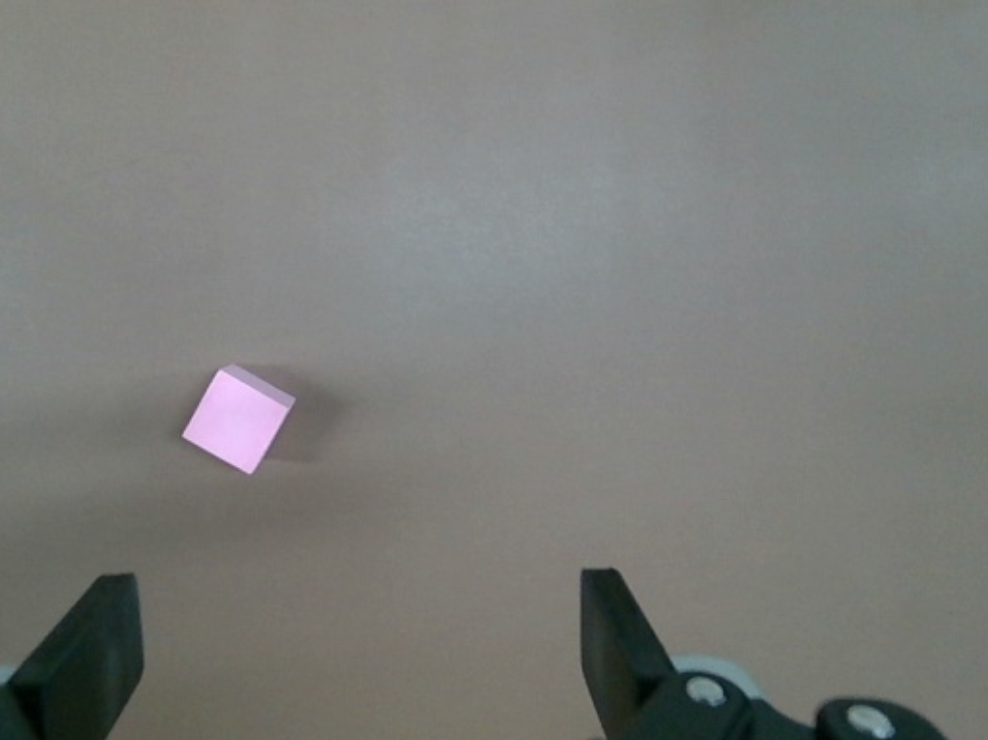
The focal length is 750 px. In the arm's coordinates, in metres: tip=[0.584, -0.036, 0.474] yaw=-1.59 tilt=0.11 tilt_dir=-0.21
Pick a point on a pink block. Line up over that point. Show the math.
Pink block: pixel (238, 420)
Where the gripper would land: (383, 372)
Gap right in the image ≈ -0.112 m
Gap up in the image ≈ -0.030 m
Image right, in the arm's axes = (cos(yaw), sin(yaw)) = (cos(-1.59), sin(-1.59)) = (-0.019, -1.000)
Image up, in the arm's axes = (-sin(yaw), cos(yaw)) = (1.000, -0.019)
Move = gap right · image right + gap up · image up = -0.112 · (-0.019, -1.000) + (-0.030) · (1.000, -0.019) = (-0.028, 0.113) m
Goal = tip + move = (0.584, -0.036) + (-0.028, 0.113) = (0.556, 0.077) m
Length of the move = √((-0.028)² + 0.113²) = 0.116 m
Lined up to begin with (within 0.02 m)? 0.116 ≥ 0.02, so no
